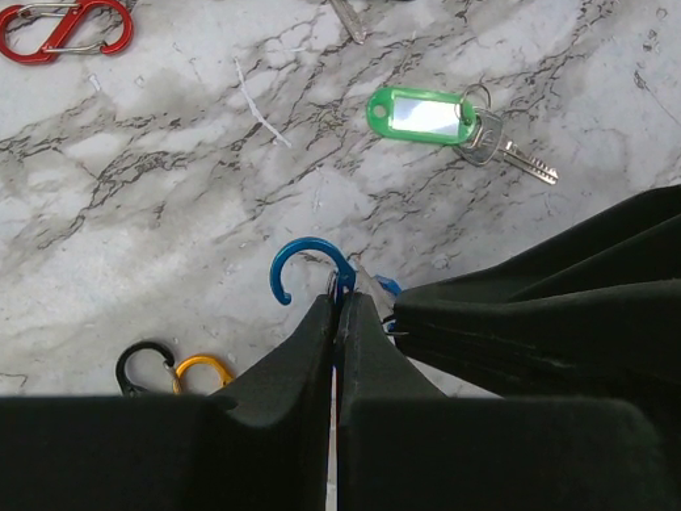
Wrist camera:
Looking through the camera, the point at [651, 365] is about 85 mm away.
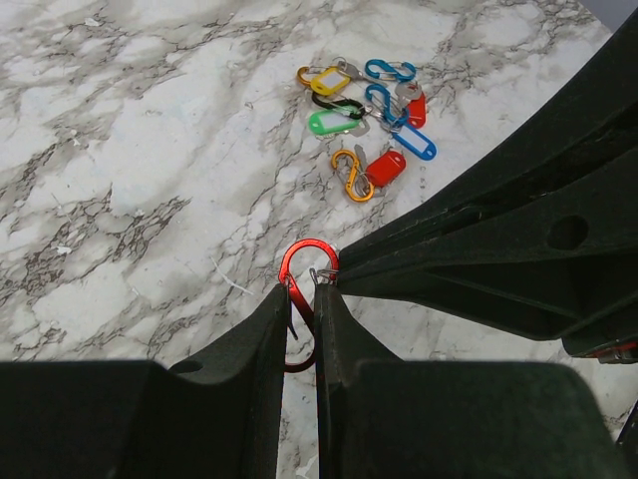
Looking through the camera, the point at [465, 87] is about 407 mm away.
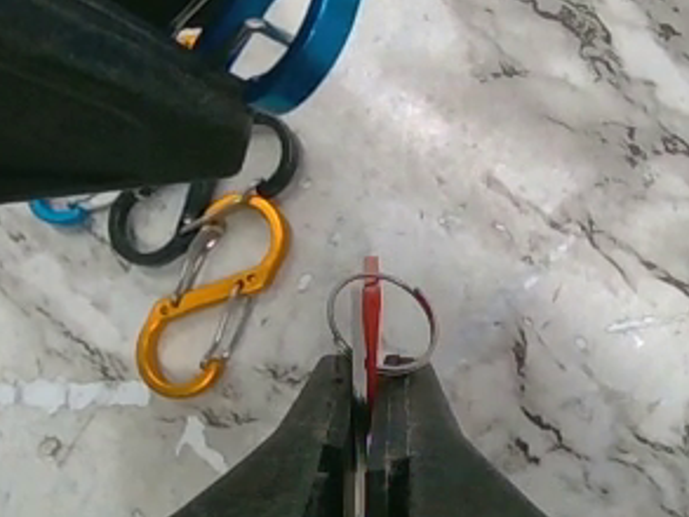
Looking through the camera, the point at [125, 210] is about 231 mm away.
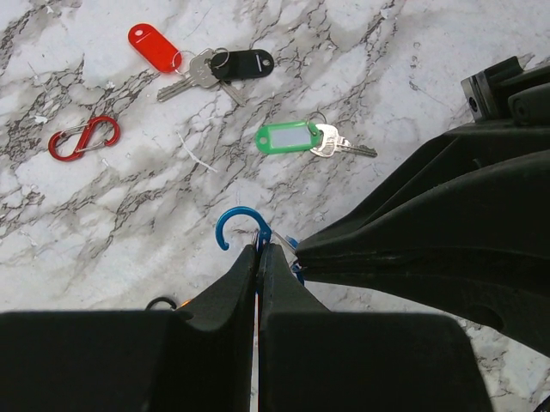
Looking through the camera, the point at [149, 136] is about 249 mm away.
